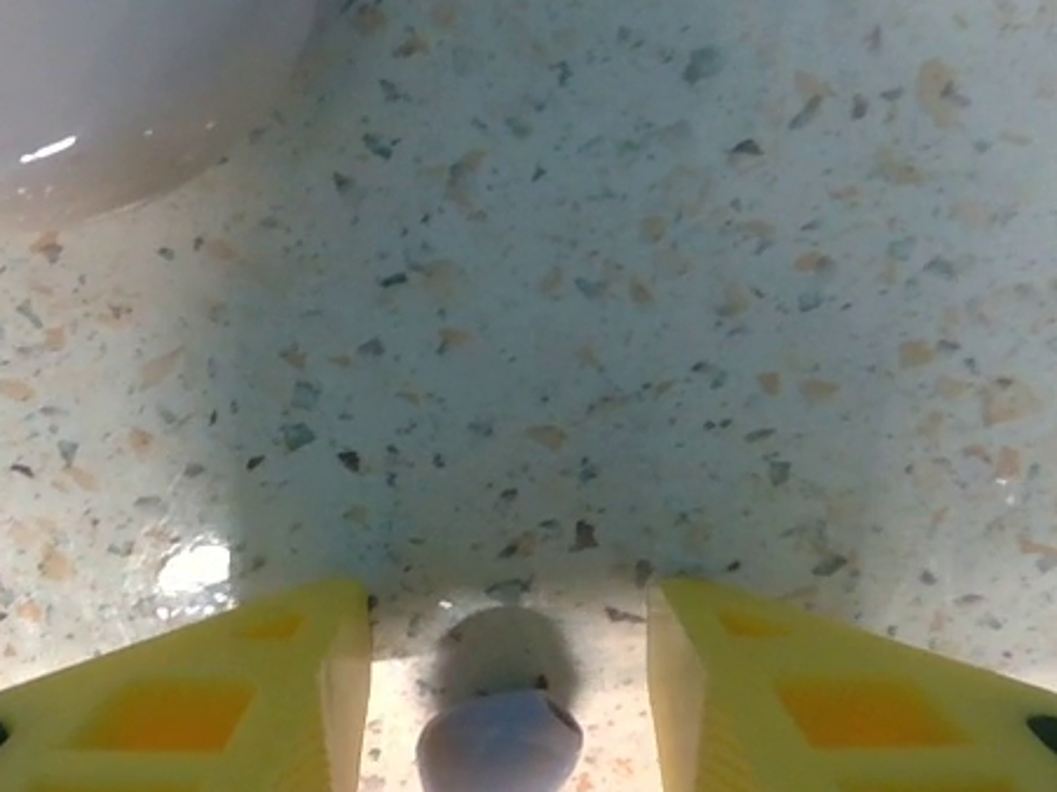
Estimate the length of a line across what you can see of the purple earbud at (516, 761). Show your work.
Actual span ~ 1.6 cm
Opposite edges: (423, 785), (583, 745)
Span in pixels = sqrt((583 - 423)**2 + (785 - 745)**2) = 165 px
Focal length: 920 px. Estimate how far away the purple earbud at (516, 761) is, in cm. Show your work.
Distance = focal length * actual span / span in pixels = 920 * 1.6 / 165 = 8.9 cm
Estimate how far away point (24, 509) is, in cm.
9.3
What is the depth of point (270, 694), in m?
0.067
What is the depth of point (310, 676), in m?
0.070
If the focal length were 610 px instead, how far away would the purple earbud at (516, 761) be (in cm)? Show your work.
Distance = focal length * actual span / span in pixels = 610 * 1.6 / 165 = 5.9 cm
